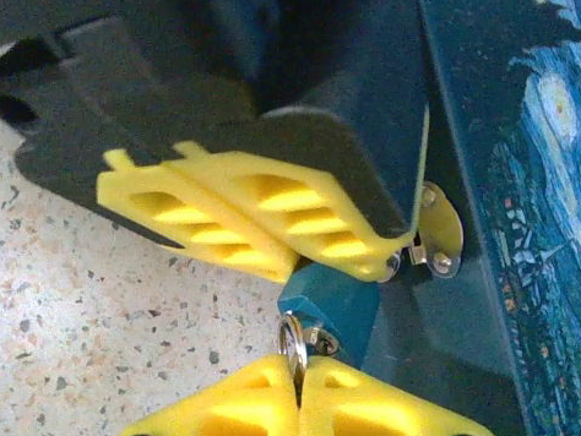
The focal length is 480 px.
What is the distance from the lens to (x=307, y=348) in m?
0.091

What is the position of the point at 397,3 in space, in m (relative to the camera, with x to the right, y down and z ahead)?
(0.016, -0.032, 0.070)

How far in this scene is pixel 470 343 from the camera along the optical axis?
0.362ft

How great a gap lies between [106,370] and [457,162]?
10.0 cm

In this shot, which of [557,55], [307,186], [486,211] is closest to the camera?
[307,186]

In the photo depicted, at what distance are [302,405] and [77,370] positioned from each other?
73 millimetres

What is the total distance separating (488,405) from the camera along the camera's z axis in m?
0.109

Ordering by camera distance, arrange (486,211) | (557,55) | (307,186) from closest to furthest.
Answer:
(307,186), (486,211), (557,55)

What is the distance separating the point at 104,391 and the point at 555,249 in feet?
0.402

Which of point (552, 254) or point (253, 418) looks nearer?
point (253, 418)

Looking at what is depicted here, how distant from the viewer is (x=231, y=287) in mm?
150

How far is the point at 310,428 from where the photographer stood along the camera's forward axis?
66 mm

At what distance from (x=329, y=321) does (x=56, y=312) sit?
7.1cm

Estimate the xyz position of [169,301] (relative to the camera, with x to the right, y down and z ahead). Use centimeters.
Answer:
(-3.4, 2.4, 13.7)

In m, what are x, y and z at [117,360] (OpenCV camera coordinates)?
(-0.045, 0.037, 0.126)

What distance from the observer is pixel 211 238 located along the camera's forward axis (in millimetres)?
90

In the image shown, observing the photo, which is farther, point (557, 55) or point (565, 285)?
point (557, 55)

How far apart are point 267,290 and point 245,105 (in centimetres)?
11.6

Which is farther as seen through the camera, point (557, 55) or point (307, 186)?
point (557, 55)

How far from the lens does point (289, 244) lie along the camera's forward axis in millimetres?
87

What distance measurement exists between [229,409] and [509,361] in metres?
0.065

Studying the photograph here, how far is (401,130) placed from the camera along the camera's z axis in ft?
0.218

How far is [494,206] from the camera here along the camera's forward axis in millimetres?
110
